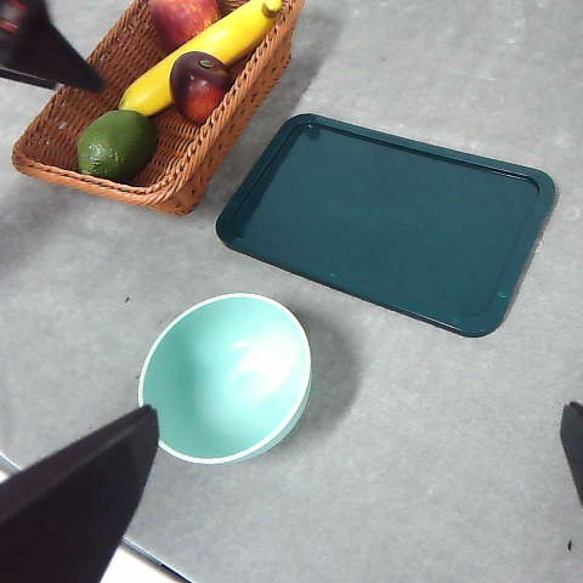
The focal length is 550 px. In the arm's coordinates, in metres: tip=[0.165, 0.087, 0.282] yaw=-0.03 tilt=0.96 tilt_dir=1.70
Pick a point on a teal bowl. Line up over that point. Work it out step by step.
Teal bowl: pixel (226, 371)
Going straight down, the gripper lands at: (450, 564)
Offset right in the image: about -0.159 m
Offset up in the image: about 0.135 m
Image right, in the arm's axes = (cos(yaw), sin(yaw)) = (cos(-0.03), sin(-0.03)) = (1.000, -0.030)
Image up, in the arm's axes = (-sin(yaw), cos(yaw)) = (0.030, 1.000)
Move = offset right * image right + offset up * image up = -0.159 * (1.000, -0.030) + 0.135 * (0.030, 1.000) = (-0.155, 0.140) m
Target = tip + move = (0.165, 0.087) + (-0.155, 0.140) = (0.010, 0.227) m
Distance to move = sqrt((-0.155)^2 + 0.140^2) = 0.209 m
Lined up to begin with (within 0.02 m)? 0.209 >= 0.02, so no
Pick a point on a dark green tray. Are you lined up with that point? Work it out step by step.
Dark green tray: pixel (420, 230)
Going straight down, the gripper lands at: (450, 564)
Offset right in the image: about -0.003 m
Offset up in the image: about 0.251 m
Image right, in the arm's axes = (cos(yaw), sin(yaw)) = (cos(-0.03), sin(-0.03)) = (1.000, -0.030)
Image up, in the arm's axes = (-sin(yaw), cos(yaw)) = (0.030, 1.000)
Move = offset right * image right + offset up * image up = -0.003 * (1.000, -0.030) + 0.251 * (0.030, 1.000) = (0.005, 0.251) m
Target = tip + move = (0.165, 0.087) + (0.005, 0.251) = (0.170, 0.338) m
Distance to move = sqrt(0.005^2 + 0.251^2) = 0.251 m
Lined up (within 0.02 m)? 0.251 >= 0.02, so no
